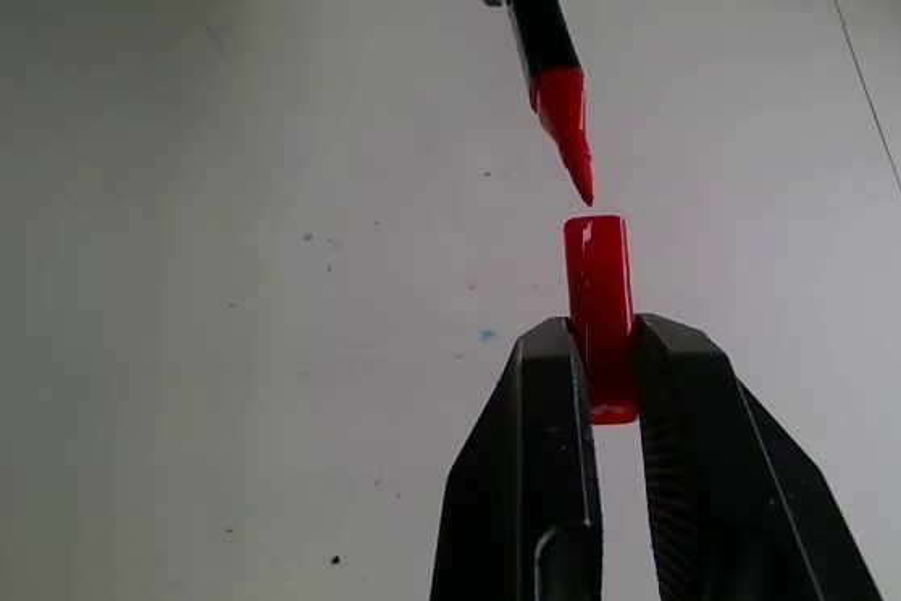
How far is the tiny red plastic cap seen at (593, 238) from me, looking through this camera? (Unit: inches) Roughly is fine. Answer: Approximately 4 inches.
